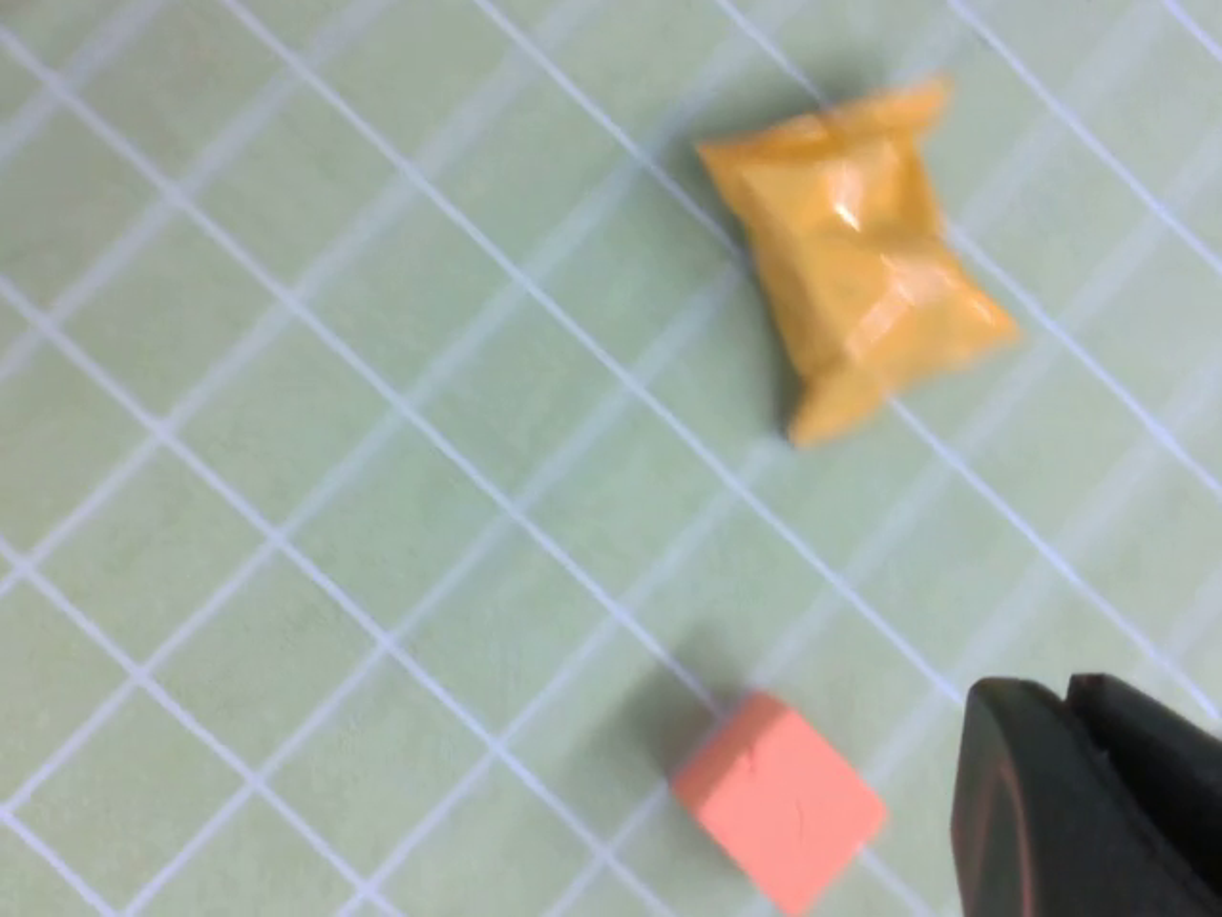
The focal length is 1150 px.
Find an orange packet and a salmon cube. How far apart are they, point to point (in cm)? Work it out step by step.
Orange packet: at (848, 249), depth ≈ 28.9 cm
Salmon cube: at (776, 799), depth ≈ 27.4 cm
Difference across the image ≈ 13.5 cm
Depth difference = 28.9 - 27.4 = 1.5 cm
Straight-line distance = √(difference across the image² + depth difference²) = √(13.5² + 1.5²) = 13.6 cm
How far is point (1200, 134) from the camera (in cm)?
33.4
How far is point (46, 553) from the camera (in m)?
0.297
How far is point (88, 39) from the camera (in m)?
0.307
